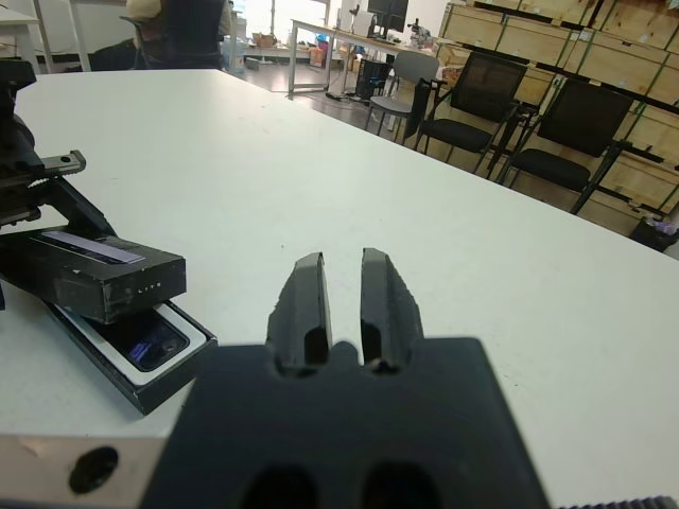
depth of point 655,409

0.240 m

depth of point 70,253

0.179 m

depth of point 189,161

0.417 m

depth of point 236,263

0.278 m

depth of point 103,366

0.172 m

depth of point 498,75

2.272 m

